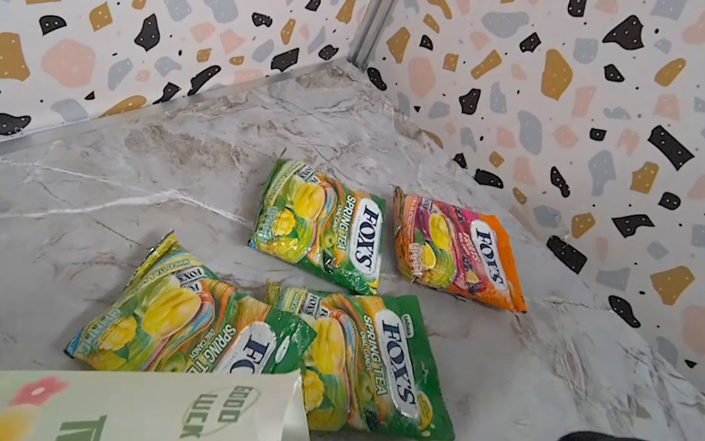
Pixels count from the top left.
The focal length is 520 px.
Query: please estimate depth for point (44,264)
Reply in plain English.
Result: Close to 0.431 meters.
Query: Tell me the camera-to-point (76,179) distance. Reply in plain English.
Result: Roughly 0.496 meters.
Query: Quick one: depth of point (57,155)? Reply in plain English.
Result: Somewhere near 0.505 meters.
